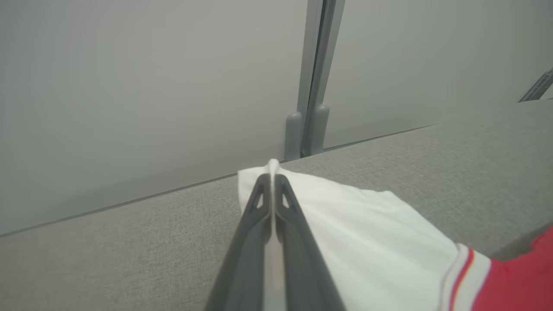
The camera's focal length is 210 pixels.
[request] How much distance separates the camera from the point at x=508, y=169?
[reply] About 23.8 centimeters.
